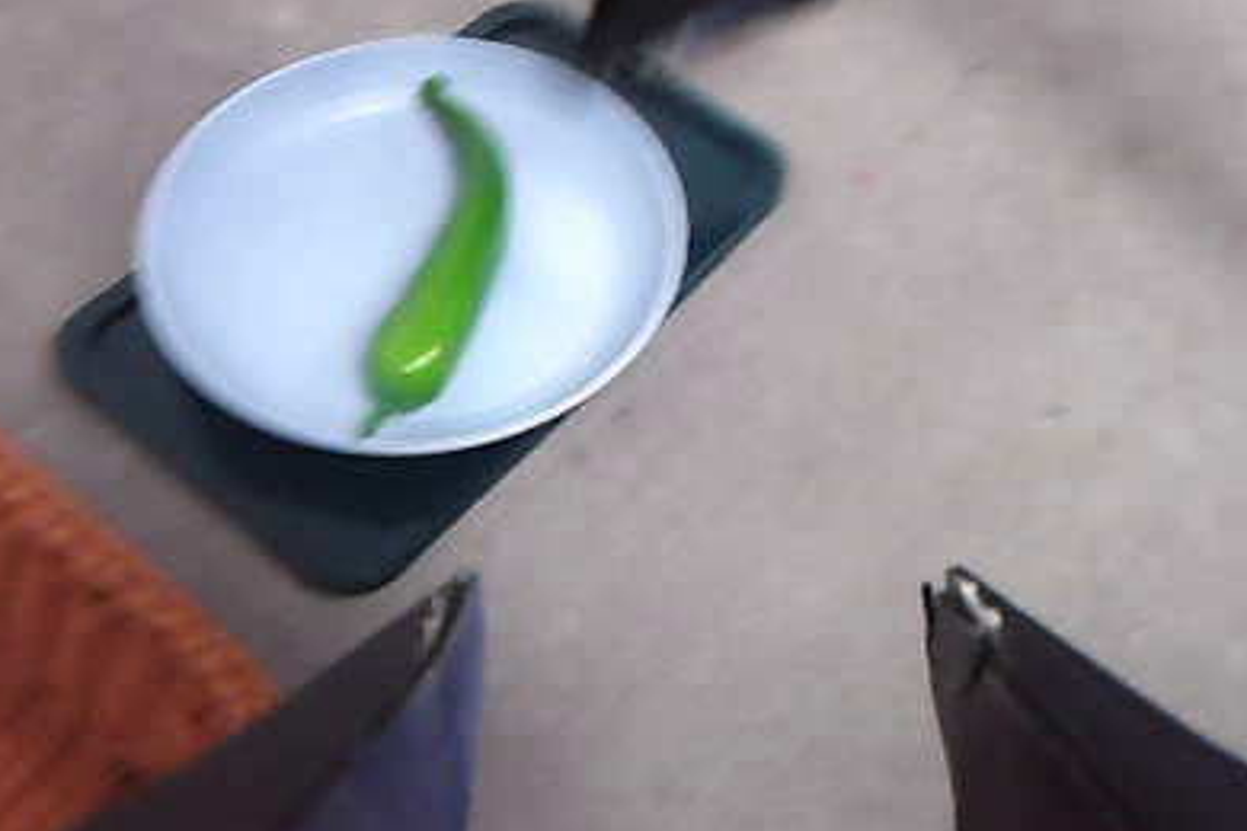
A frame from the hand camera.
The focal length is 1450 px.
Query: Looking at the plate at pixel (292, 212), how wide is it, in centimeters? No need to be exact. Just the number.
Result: 21
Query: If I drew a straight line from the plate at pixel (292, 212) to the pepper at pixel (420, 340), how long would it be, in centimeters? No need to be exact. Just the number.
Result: 10
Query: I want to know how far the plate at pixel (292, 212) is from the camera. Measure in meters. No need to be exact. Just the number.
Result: 0.58
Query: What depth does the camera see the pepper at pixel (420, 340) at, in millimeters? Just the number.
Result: 524
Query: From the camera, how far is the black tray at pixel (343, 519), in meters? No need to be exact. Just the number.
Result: 0.50
